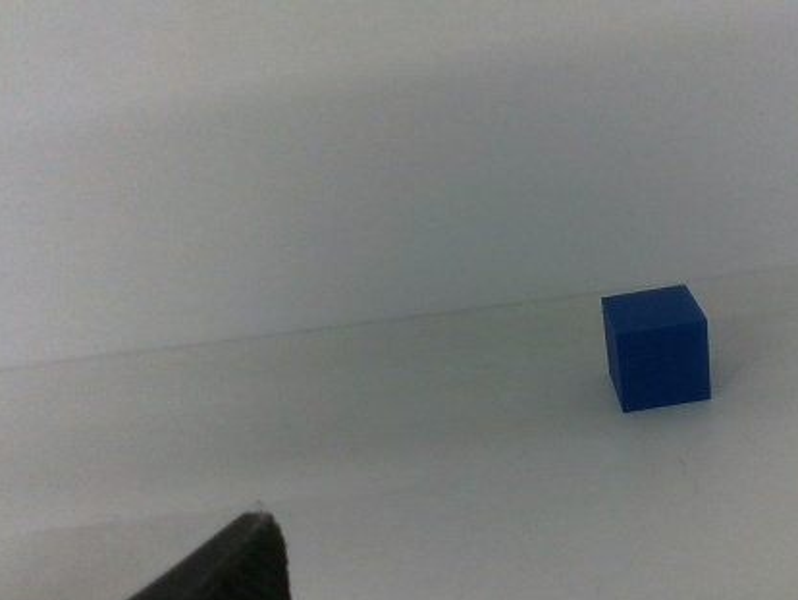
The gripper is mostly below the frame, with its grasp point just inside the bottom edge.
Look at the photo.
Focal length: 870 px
On which side, left or right, of the fingers is the blue cube? Tell me briefly. -> Going by the photo, right.
Forward gap along the gripper's pointing direction between gripper tips and the blue cube, in metres? Tell me briefly. -> 0.347m or so.
